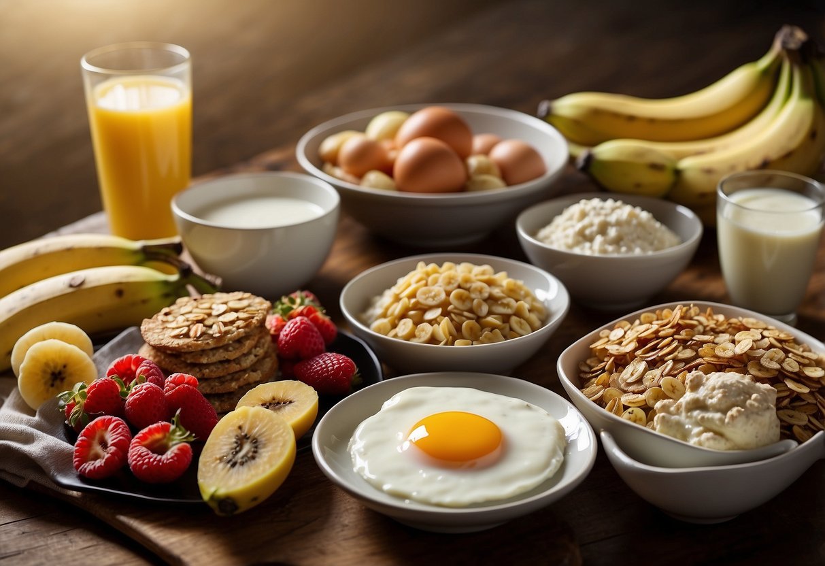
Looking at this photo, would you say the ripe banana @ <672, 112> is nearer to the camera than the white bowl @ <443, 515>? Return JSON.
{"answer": false}
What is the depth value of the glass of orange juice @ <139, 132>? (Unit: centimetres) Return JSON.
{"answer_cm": 89.5}
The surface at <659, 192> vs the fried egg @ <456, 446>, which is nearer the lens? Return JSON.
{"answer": "fried egg @ <456, 446>"}
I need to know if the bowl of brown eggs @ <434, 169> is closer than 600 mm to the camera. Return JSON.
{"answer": false}
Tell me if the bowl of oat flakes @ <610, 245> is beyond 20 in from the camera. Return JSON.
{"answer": true}
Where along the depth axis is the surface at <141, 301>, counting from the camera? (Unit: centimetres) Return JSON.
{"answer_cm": 80.4}
